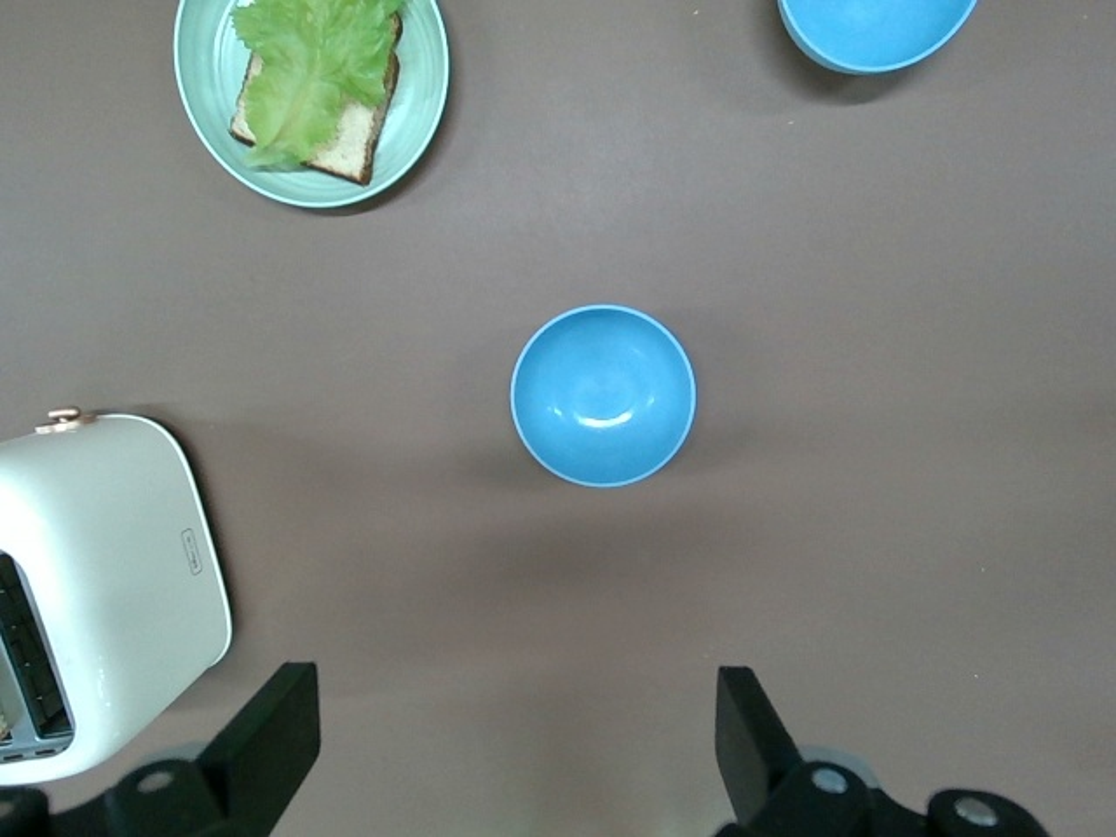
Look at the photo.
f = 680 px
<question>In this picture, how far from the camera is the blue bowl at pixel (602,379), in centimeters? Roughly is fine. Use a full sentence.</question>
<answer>The blue bowl at pixel (602,379) sits 53 cm from the camera.</answer>
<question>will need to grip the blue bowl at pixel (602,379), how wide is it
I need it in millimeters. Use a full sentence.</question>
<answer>The breadth of the blue bowl at pixel (602,379) is about 135 mm.</answer>
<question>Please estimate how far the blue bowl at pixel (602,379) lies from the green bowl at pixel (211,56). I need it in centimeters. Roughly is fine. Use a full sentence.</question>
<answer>A string stretched from the blue bowl at pixel (602,379) to the green bowl at pixel (211,56) would measure 38 cm.</answer>
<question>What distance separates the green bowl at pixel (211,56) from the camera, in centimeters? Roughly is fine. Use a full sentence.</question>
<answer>Looking through the camera, the green bowl at pixel (211,56) is about 50 cm away.</answer>
